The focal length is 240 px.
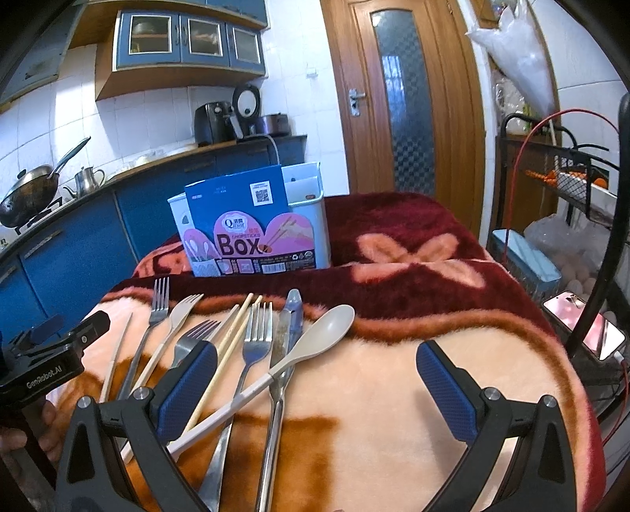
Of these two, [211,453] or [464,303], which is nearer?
[211,453]

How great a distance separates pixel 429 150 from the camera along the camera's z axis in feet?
3.762

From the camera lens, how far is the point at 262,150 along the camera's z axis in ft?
3.673

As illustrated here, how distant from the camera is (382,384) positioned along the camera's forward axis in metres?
0.134

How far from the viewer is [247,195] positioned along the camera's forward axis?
22.9 centimetres

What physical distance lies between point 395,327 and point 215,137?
1278 mm

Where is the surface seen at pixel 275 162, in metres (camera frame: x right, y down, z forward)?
(-0.222, -0.619, 1.231)

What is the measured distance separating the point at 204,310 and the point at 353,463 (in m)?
0.196

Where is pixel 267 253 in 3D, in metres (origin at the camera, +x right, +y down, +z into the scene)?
(-0.052, -0.021, 0.258)

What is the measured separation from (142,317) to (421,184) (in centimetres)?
146.4

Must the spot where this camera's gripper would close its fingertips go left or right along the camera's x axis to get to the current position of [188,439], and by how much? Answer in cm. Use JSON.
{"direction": "left", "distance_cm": 7.4}

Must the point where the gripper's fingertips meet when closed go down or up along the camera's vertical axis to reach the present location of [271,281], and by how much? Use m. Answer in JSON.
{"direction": "up", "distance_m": 0.028}

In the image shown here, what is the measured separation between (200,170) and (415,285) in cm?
90.9

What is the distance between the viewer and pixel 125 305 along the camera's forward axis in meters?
0.255

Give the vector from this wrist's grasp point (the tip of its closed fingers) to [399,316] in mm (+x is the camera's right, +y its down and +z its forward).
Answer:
(66, -2, 54)

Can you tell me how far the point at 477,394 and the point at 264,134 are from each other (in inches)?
54.33

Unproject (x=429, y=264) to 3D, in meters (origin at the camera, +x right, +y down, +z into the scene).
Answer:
(0.123, -0.010, 0.240)

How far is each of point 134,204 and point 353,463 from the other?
0.843 meters

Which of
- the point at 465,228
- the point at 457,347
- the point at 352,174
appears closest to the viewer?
the point at 457,347

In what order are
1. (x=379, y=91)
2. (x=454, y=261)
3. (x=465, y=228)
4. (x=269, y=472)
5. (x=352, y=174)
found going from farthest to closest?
1. (x=352, y=174)
2. (x=379, y=91)
3. (x=465, y=228)
4. (x=454, y=261)
5. (x=269, y=472)

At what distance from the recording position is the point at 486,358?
0.424 feet

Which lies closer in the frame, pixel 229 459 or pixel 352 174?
pixel 229 459

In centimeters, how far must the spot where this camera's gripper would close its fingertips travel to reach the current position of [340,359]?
4.0

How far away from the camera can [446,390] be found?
0.245ft

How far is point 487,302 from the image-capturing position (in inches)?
6.86

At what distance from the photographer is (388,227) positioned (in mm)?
337

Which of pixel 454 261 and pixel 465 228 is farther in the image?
pixel 465 228
